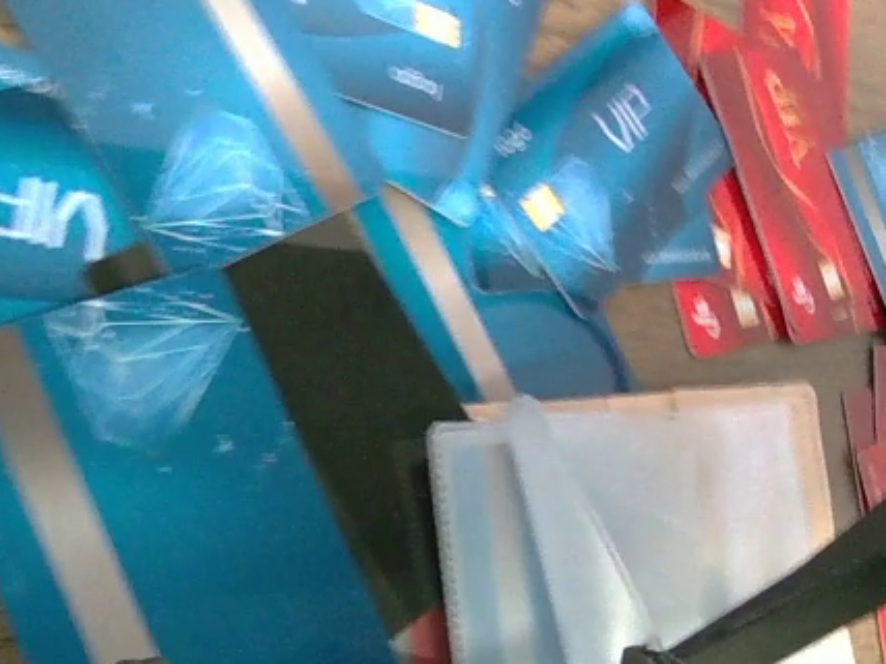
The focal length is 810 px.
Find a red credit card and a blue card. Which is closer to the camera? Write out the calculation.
Red credit card: pixel (758, 85), depth ≈ 24.6 cm
Blue card: pixel (876, 172), depth ≈ 27.3 cm
Comparison: 24.6 < 27.3
Answer: red credit card
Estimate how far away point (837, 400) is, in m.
0.25
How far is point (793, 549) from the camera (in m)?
0.21
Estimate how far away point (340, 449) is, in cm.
15.3
